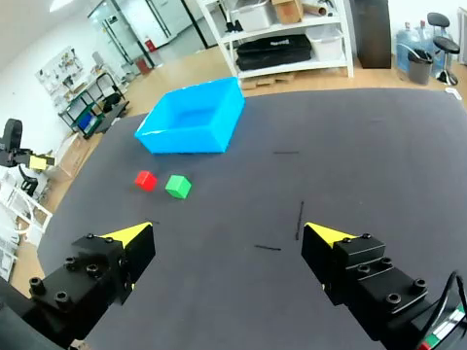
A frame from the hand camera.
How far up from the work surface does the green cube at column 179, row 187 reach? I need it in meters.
approximately 0.03 m
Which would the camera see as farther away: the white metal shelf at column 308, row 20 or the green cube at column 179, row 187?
the white metal shelf
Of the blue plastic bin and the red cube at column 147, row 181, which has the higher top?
the blue plastic bin
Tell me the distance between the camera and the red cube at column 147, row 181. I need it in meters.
approximately 0.40 m
